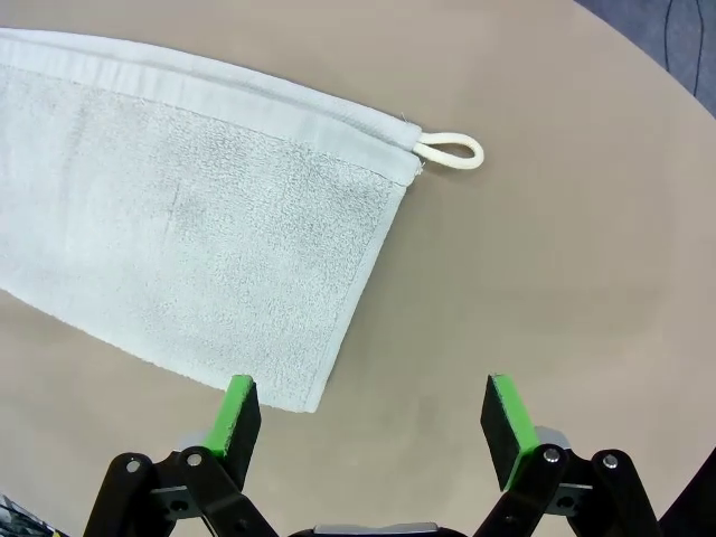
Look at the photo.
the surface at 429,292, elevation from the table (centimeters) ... 0.0
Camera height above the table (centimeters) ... 20.9
